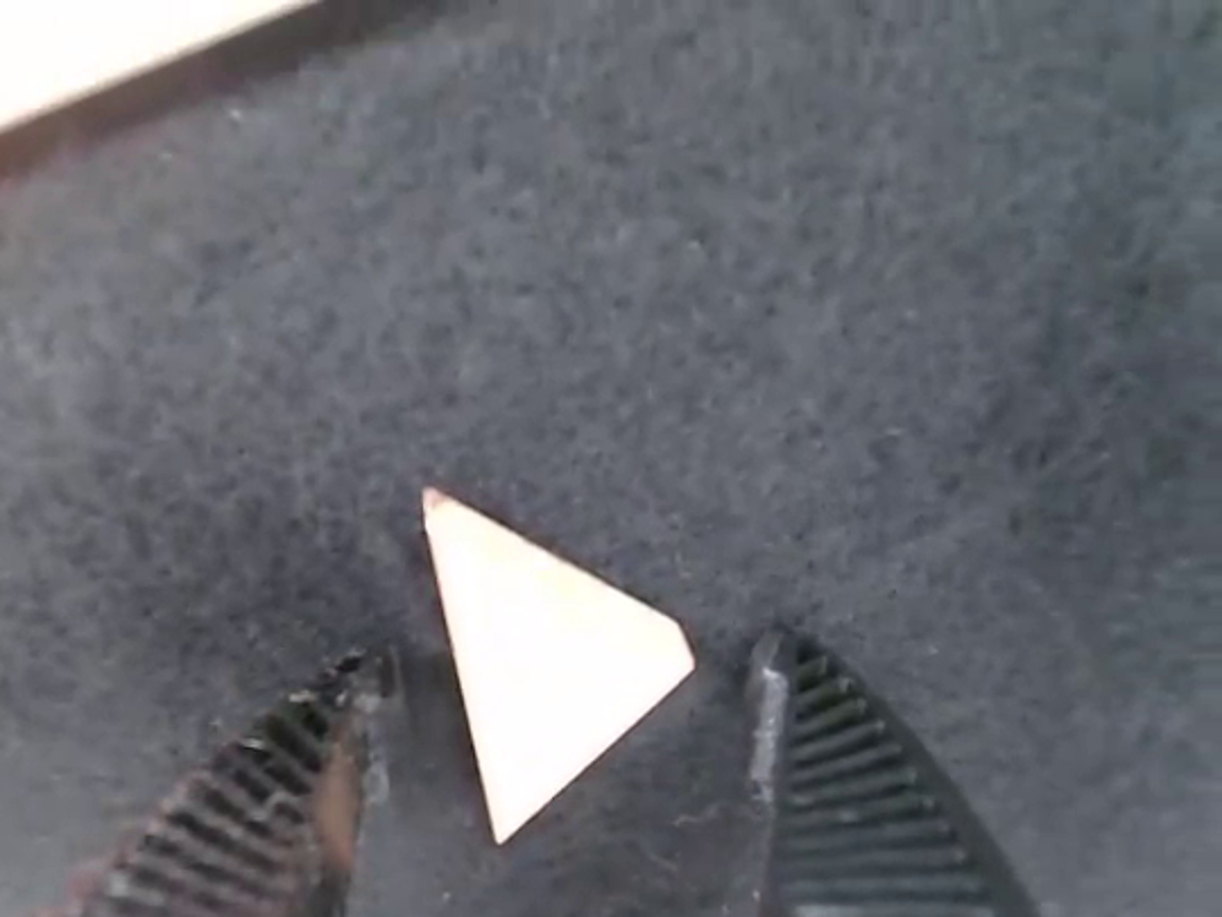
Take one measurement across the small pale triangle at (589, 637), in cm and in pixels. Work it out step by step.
Physical size ≈ 2.5 cm
Edges: (457, 668), (671, 619)
Apparent size = √((671 - 457)² + (668 - 619)²) = 220 px
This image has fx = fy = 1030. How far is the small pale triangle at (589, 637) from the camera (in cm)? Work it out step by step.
Distance = focal length · physical size / apparent size = 1030 · 2.5 / 220 = 11.7 cm
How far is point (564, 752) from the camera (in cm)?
12.5
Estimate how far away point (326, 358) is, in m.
0.102
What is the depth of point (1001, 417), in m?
0.104
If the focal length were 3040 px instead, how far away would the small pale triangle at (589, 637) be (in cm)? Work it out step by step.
Distance = focal length · physical size / apparent size = 3040 · 2.5 / 220 = 34.5 cm
